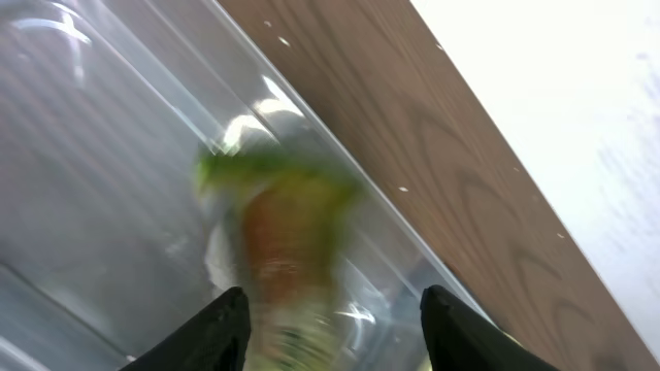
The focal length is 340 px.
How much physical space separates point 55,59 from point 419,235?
0.285 meters

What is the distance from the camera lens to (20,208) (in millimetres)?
166

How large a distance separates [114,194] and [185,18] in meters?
0.127

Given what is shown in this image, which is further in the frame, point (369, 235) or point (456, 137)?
point (456, 137)

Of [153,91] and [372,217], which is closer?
[153,91]

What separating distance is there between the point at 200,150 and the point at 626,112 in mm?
373

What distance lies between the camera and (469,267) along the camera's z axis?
0.329 m

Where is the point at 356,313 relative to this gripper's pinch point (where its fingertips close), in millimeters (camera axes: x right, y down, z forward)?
(18, 62, 155)

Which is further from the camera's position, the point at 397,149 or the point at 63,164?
the point at 397,149

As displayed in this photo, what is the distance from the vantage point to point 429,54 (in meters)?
0.360

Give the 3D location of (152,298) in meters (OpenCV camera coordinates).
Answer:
(-0.102, 0.063, 0.187)

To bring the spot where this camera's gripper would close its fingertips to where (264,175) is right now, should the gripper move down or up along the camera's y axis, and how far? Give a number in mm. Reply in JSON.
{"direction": "up", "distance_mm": 41}

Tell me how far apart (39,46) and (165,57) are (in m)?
0.062

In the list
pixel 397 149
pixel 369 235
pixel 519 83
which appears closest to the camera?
pixel 369 235

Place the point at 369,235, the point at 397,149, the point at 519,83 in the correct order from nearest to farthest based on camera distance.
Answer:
the point at 369,235 < the point at 397,149 < the point at 519,83

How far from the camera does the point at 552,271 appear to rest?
1.319 feet

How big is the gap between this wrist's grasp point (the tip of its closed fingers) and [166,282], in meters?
0.137

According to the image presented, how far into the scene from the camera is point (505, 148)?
0.399m

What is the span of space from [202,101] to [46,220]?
4.25 inches

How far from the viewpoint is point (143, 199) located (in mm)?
193

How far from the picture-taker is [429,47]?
0.362 meters

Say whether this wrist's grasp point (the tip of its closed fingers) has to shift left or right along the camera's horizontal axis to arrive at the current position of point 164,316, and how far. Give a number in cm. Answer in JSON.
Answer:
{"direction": "left", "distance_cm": 9.5}

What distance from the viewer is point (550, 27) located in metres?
0.297

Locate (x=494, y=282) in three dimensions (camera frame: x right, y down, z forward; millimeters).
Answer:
(167, 100, 344)

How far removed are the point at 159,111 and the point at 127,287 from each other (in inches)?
4.10

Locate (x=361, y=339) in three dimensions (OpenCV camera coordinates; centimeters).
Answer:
(2.1, 11.4, 24.8)

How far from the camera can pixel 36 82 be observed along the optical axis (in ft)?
0.583
